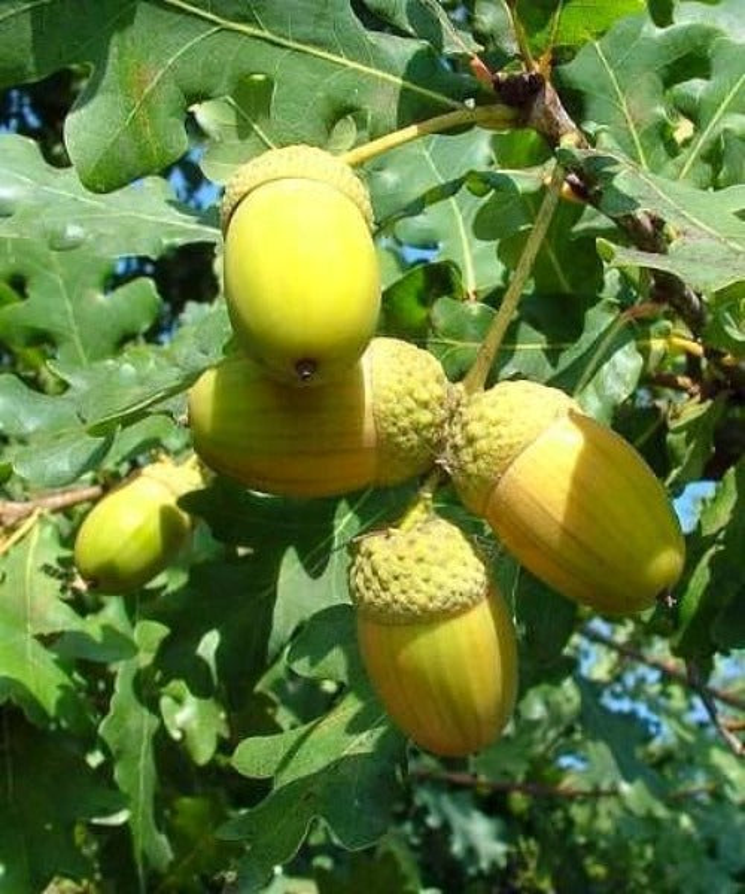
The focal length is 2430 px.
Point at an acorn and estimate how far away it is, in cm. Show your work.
Pixel: (324, 422)
Opposite edges: (192, 434), (446, 410)
Size in the image = sqrt((446 - 192)**2 + (434 - 410)**2) = 255 px
Real size ~ 3.1 cm
Depth = focal length * real size / size in the image = 2430 * 3.1 / 255 = 29.5 cm
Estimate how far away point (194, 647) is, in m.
0.40
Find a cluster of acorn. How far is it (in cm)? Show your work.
Pixel: (403, 432)
Opposite edges: (224, 200), (514, 696)
Size in the image = sqrt((514 - 224)**2 + (696 - 200)**2) = 575 px
Real size ~ 6.9 cm
Depth = focal length * real size / size in the image = 2430 * 6.9 / 575 = 29.2 cm
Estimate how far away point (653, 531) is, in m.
0.29
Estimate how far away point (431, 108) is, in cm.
32.4
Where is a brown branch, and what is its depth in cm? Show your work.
Pixel: (541, 787)
Opposite edges: (410, 775), (711, 793)
Size in the image = sqrt((711 - 410)**2 + (793 - 775)**2) = 302 px
Real size ~ 7.4 cm
Depth = focal length * real size / size in the image = 2430 * 7.4 / 302 = 59.5 cm
